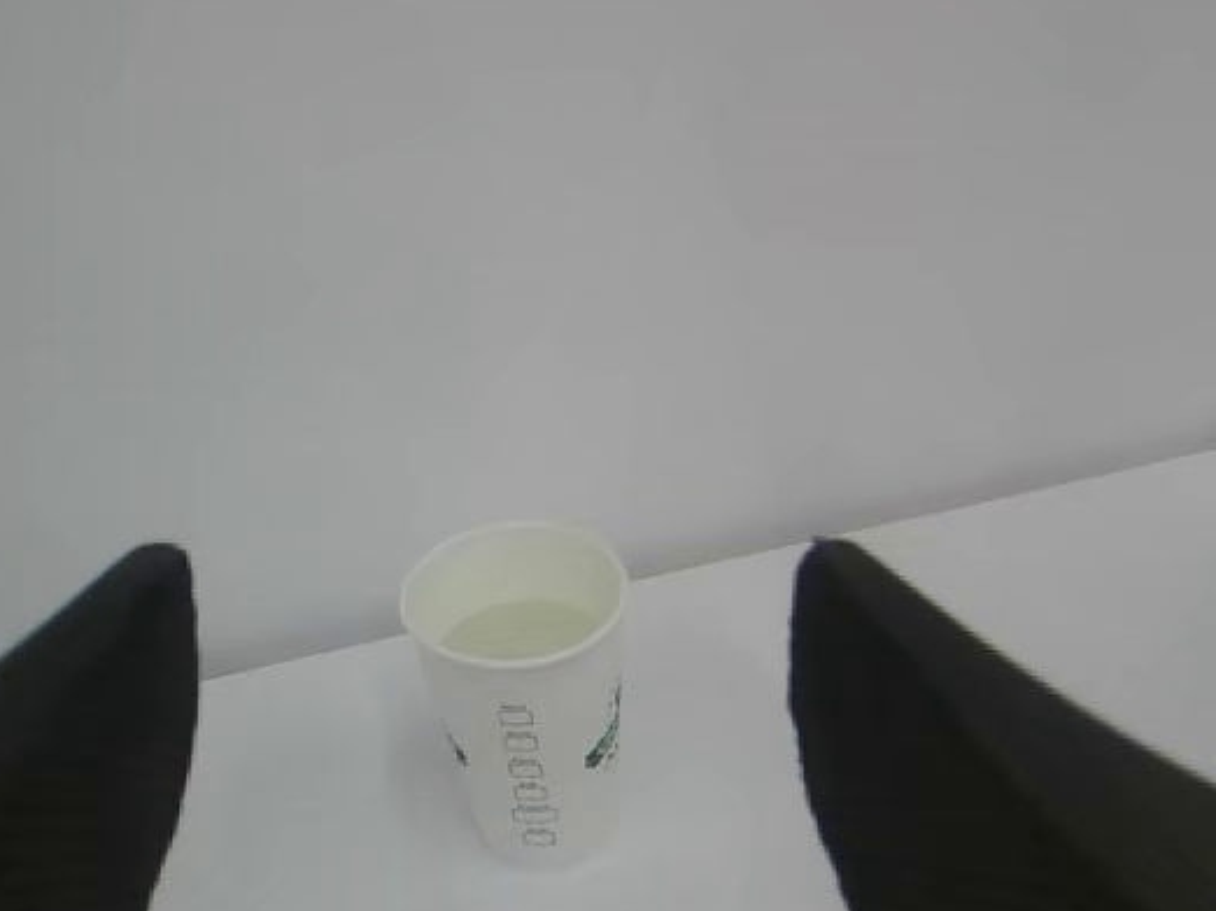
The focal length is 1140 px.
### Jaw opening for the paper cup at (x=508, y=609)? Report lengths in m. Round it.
0.07 metres.

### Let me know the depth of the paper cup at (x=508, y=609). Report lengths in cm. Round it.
47 centimetres.

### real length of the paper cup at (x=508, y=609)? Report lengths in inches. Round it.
5 inches.

